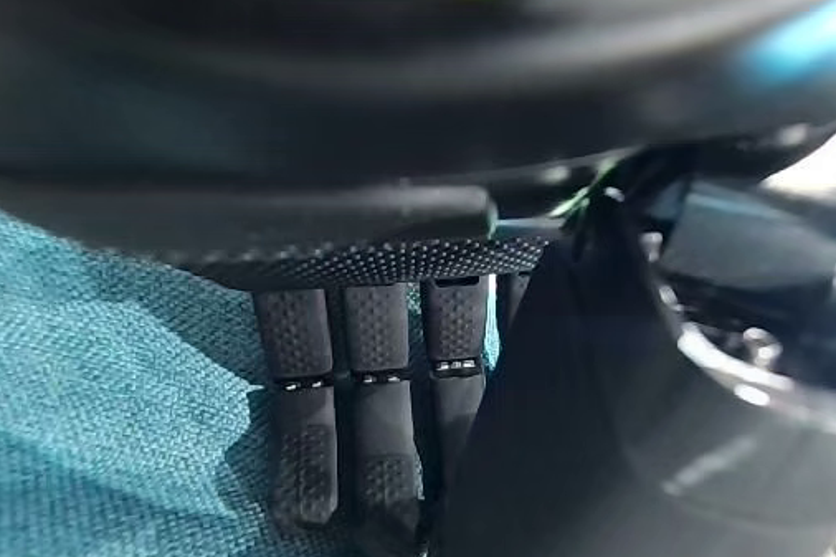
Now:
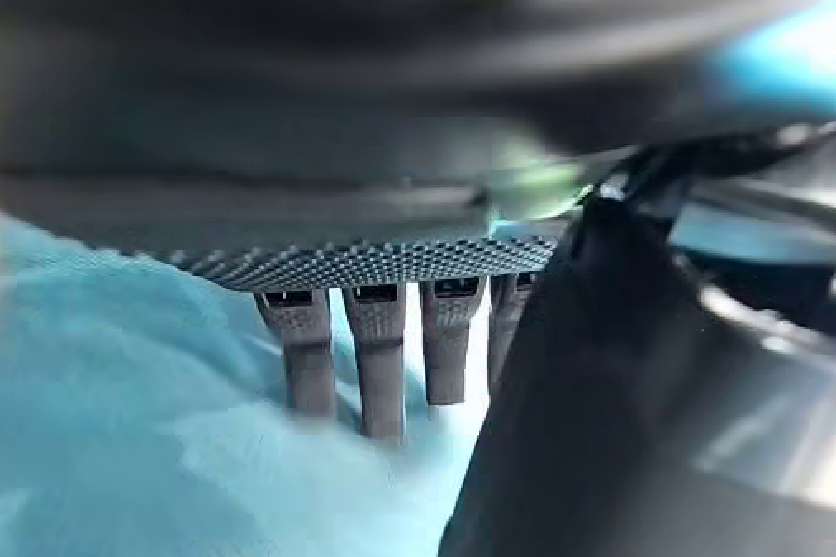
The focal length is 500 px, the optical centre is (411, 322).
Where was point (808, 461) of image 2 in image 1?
moved
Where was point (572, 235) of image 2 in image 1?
on the gripper
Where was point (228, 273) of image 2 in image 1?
on the gripper
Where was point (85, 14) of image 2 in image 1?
on the gripper
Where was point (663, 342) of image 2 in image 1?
on the gripper
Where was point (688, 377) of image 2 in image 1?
on the gripper
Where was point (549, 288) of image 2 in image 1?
on the gripper
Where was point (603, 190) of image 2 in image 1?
on the gripper
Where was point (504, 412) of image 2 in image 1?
on the gripper
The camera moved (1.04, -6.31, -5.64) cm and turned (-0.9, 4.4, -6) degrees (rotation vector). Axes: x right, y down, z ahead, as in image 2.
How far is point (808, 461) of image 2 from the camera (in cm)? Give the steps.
Same point in image 1: it moved, so can't triangulate
Estimated depth ≈ 4.6 cm
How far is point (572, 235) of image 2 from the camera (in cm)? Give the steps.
Same point in image 1: it moves with the camera, so can't triangulate
Estimated depth ≈ 6.3 cm
